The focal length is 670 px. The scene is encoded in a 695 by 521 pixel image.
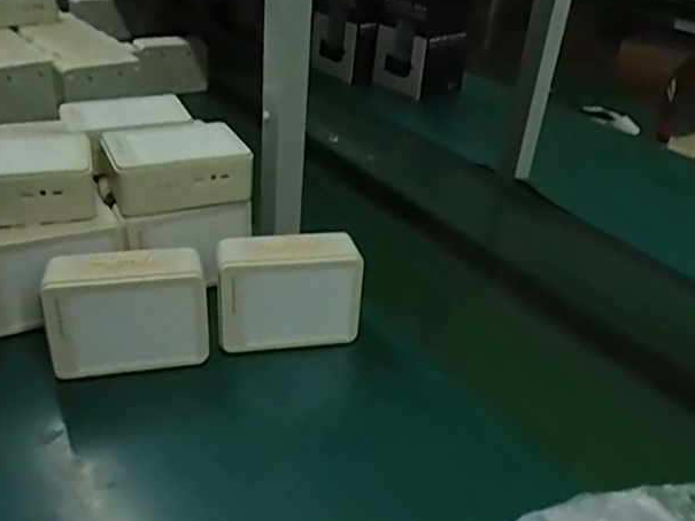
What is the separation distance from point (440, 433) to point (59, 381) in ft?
1.273

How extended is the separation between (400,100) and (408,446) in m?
0.864

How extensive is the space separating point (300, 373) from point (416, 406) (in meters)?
0.139

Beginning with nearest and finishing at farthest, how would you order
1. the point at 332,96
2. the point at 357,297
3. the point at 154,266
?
the point at 154,266 < the point at 357,297 < the point at 332,96

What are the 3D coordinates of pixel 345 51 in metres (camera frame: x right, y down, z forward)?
(-0.005, -0.413, 1.317)

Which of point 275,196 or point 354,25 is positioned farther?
point 354,25

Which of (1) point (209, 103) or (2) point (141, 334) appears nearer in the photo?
(2) point (141, 334)

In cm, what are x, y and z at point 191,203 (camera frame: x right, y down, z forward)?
(-16.0, -5.8, 68.5)

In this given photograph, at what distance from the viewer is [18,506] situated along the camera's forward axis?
49.9cm

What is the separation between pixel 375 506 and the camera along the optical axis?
695 millimetres

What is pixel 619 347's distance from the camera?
78.5 cm

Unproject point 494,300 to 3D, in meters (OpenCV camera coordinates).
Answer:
(0.160, 0.043, 0.726)

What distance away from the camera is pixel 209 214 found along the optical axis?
2.296 feet

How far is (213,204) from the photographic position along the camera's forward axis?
0.696 meters

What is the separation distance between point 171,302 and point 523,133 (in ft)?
2.023

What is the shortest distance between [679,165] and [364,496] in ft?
4.215

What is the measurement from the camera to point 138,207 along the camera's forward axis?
66.3 cm

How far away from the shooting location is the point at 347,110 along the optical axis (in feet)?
4.585

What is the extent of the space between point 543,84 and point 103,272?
0.670 m

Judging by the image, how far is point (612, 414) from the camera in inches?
30.94

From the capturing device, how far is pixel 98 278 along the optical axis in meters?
0.597

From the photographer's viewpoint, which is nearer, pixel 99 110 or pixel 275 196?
pixel 99 110

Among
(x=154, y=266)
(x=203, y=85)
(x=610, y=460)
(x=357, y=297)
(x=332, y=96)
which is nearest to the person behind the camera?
(x=154, y=266)
